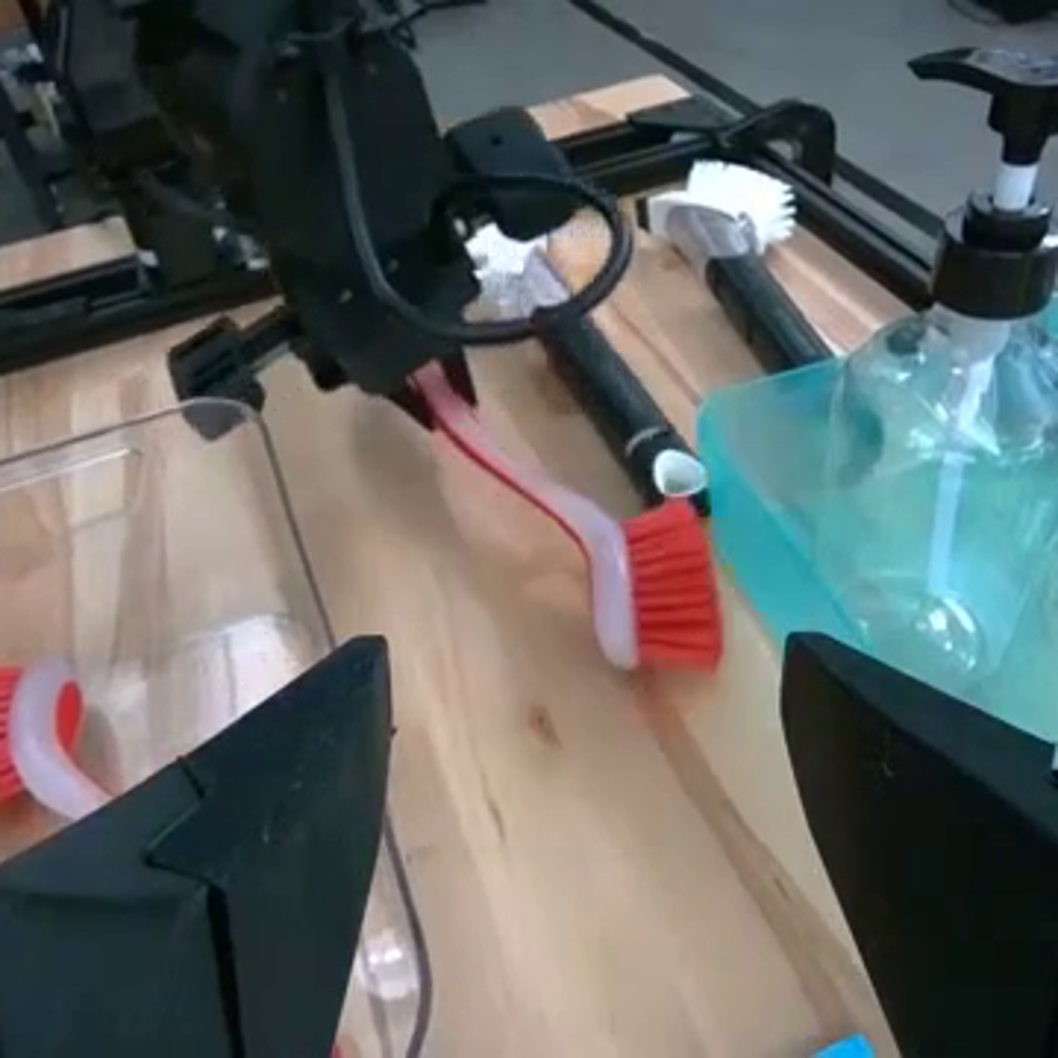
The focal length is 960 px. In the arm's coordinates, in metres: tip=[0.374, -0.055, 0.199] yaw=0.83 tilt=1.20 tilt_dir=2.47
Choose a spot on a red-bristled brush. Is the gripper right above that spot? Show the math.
Red-bristled brush: at (671, 589)
Spot straight below the gripper: below the picture
Error right in the picture ≈ 0.016 m
Error up in the picture ≈ 0.177 m
Picture right, in the arm's axes = (cos(yaw), sin(yaw)) = (cos(0.83), sin(0.83)) = (0.675, 0.738)
Picture up, in the arm's axes = (-sin(yaw), cos(yaw)) = (-0.738, 0.675)
Move = error right · picture right + error up · picture up = 0.016 · (0.675, 0.738) + 0.177 · (-0.738, 0.675) = (-0.120, 0.131) m
New position = tip + move = (0.374, -0.055) + (-0.120, 0.131) = (0.254, 0.076) m
Length of the move = √((-0.120)² + 0.131²) = 0.178 m
Lined up (within 0.02 m)? 0.178 ≥ 0.02, so no
